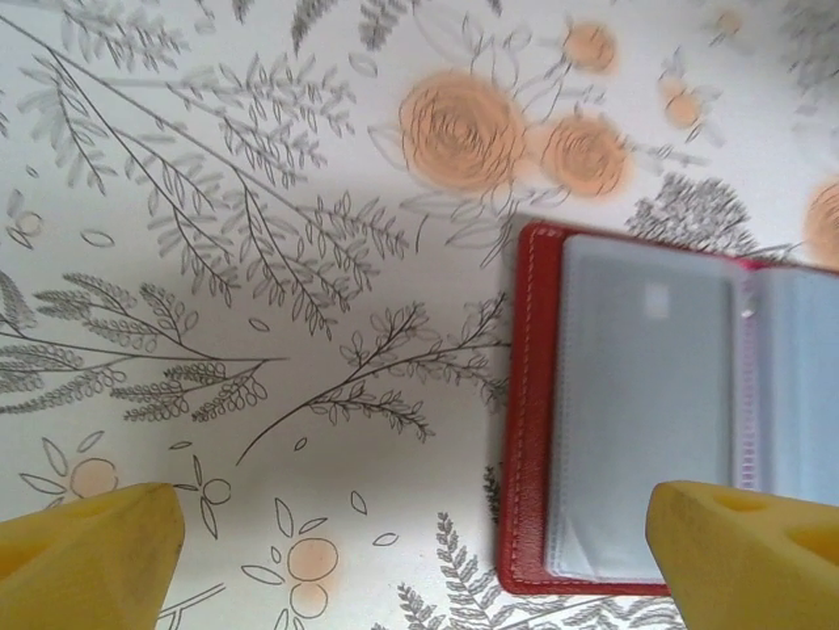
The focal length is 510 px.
Could you tell me the side and height adjustment to line the gripper up with the red card holder at (522,574)? [cm]
Answer:
2.5cm right, then 5.0cm down
What is the forward (approach-axis) distance from the jaw tips to the red card holder at (522,574)? [cm]
Answer:
2.3cm
